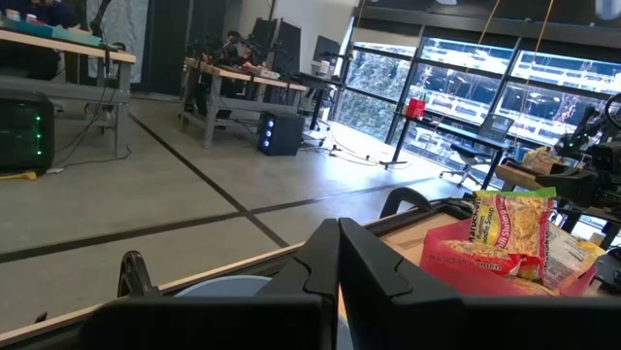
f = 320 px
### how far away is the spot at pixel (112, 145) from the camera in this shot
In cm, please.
287.3

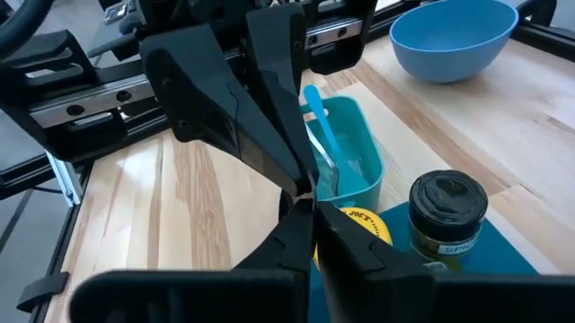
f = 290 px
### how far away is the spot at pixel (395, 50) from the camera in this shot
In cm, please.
40.7

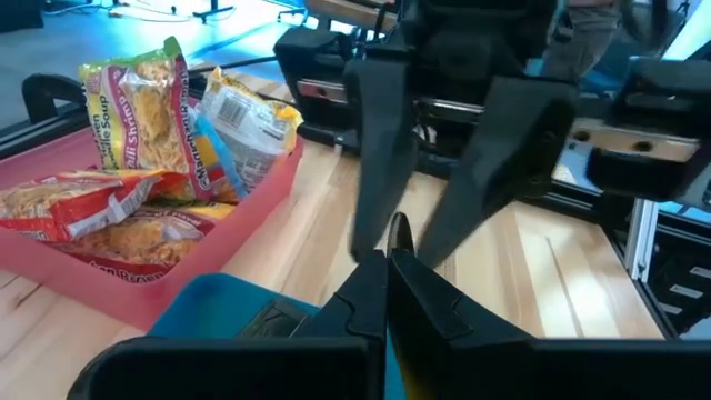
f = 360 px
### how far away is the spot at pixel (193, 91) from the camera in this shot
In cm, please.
57.9

